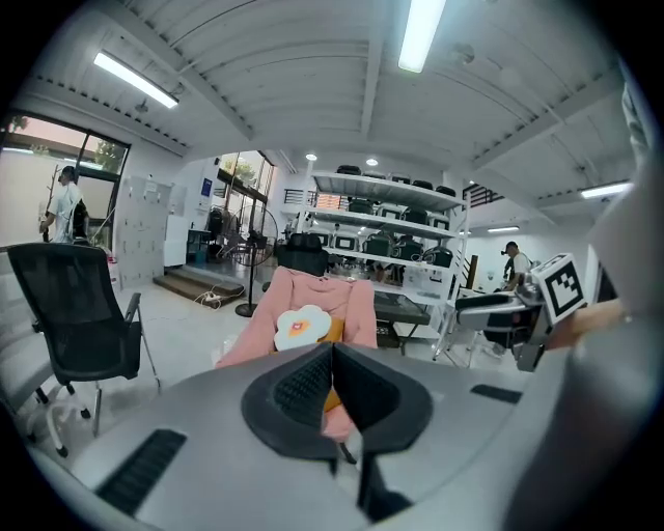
distance the surface at 437,154 to the chair at 315,302 (feet):
9.5
camera range to the chair at 315,302 (feet):
3.2
measured distance the surface at 240,304 to the surface at 219,345 (feet):
3.4
less depth (the surface at 324,143 vs the surface at 219,345):
surface at 219,345
the surface at 372,199 observed depth (feet):
7.4
